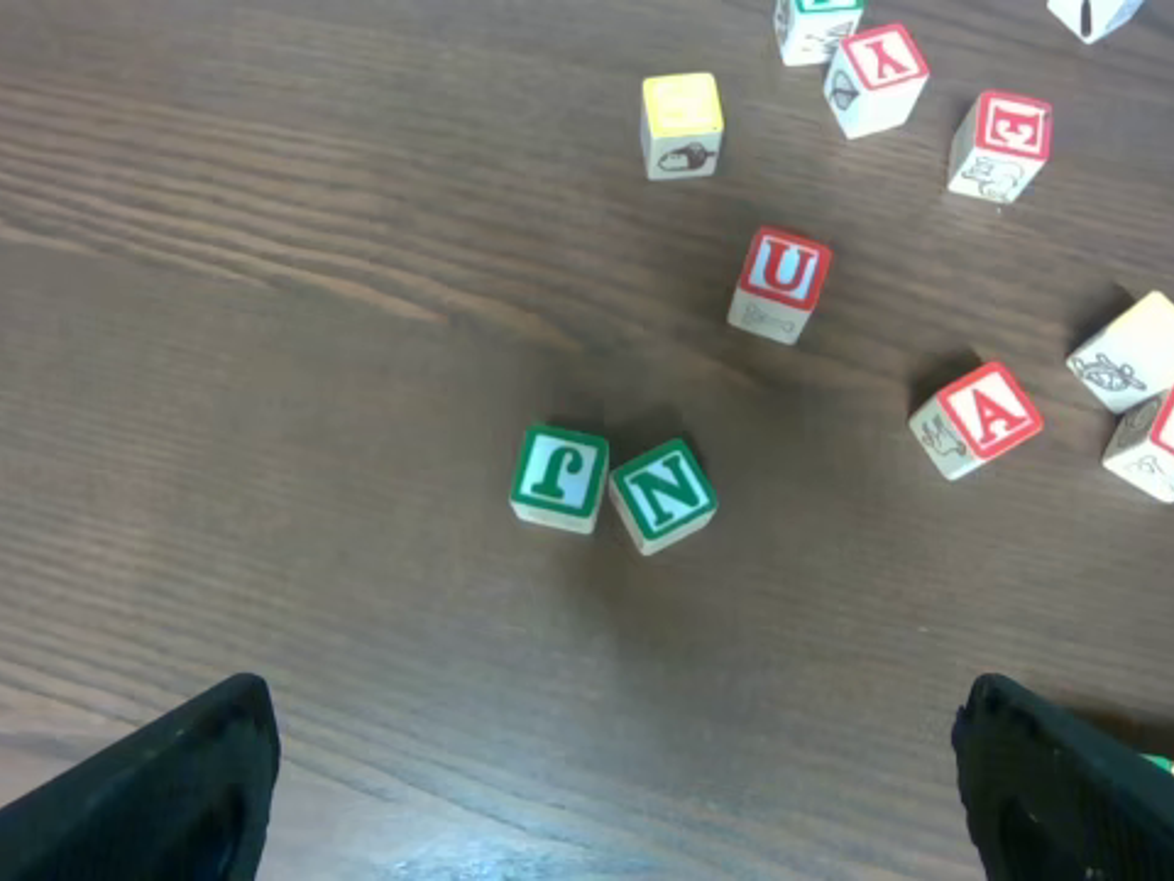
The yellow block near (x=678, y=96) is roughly 1 inch across.
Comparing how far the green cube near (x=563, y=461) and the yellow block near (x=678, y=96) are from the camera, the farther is the yellow block.
